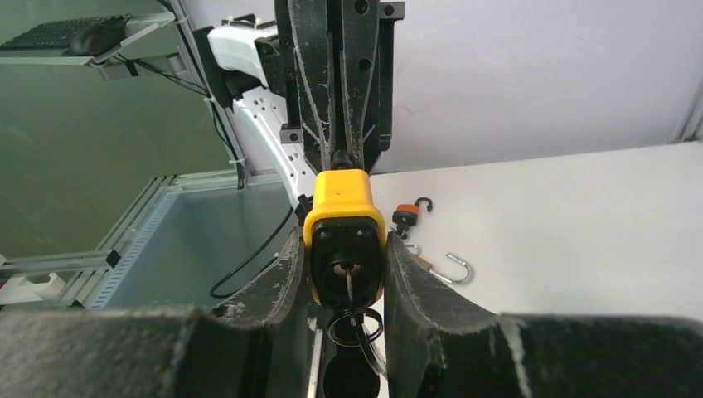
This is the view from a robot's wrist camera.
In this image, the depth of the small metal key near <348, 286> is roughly 12 centimetres.
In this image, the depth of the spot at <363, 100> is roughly 20 centimetres.
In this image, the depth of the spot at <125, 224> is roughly 82 centimetres.
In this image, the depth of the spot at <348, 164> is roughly 18 centimetres.
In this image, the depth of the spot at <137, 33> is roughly 61 centimetres.
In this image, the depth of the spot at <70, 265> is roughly 72 centimetres.
